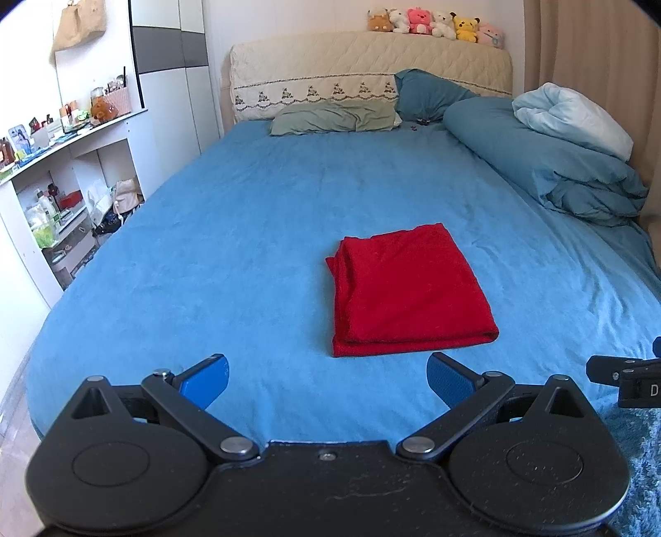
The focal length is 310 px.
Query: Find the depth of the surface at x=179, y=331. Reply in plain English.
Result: The distance between the lens and the surface at x=179, y=331 is 401 millimetres.
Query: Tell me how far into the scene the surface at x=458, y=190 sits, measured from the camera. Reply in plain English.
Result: In camera coordinates, the surface at x=458, y=190 has a depth of 738 millimetres.
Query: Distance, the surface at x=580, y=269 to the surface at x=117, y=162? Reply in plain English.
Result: The real-world distance between the surface at x=580, y=269 and the surface at x=117, y=162 is approximately 1616 millimetres.
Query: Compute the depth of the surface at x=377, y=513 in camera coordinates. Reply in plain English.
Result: Relative to the camera, the surface at x=377, y=513 sits at a depth of 42 millimetres.
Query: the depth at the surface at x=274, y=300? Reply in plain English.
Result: The z-distance from the camera to the surface at x=274, y=300 is 447 millimetres.
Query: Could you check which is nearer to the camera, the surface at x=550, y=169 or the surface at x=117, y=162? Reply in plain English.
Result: Comparing the surface at x=550, y=169 with the surface at x=117, y=162, the nearer to the camera is the surface at x=550, y=169.
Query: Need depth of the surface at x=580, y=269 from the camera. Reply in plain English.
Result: The depth at the surface at x=580, y=269 is 456 millimetres.
